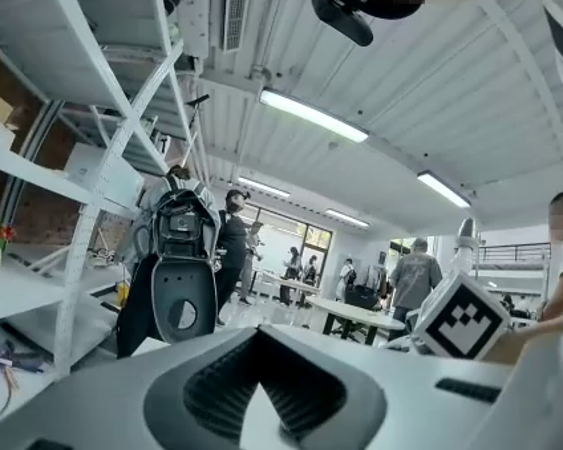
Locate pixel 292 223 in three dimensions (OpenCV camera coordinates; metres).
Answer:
(0.274, -0.032, 4.826)

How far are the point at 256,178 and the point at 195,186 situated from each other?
3.308 m

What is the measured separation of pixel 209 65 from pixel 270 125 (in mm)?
1188

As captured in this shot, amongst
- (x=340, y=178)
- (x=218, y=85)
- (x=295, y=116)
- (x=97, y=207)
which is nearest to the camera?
(x=97, y=207)

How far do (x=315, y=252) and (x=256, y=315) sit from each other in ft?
6.931

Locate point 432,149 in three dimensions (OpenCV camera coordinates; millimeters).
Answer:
(2030, -1000, 2303)

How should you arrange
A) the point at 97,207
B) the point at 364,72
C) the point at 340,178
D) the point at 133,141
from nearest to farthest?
the point at 97,207
the point at 133,141
the point at 364,72
the point at 340,178

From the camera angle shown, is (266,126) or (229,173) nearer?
(266,126)

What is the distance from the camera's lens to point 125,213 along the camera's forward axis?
3.108ft

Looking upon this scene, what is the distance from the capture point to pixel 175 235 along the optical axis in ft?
3.326

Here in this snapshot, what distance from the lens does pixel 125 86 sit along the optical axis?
101.5 centimetres

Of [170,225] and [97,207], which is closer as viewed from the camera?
[97,207]

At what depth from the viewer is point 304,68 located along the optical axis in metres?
1.744

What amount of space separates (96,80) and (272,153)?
322.8 centimetres

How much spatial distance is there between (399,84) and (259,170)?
9.189 feet

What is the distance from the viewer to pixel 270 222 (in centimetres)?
472.1

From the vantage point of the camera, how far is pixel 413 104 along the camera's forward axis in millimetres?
1778

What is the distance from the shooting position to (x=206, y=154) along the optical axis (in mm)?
3683

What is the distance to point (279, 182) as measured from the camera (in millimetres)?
4377

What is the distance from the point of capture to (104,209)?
729 millimetres

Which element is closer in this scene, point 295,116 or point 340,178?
point 295,116

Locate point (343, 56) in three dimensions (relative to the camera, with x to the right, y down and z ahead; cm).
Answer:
(60.6, -154.7, 151.4)

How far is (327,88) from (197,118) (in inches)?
65.58
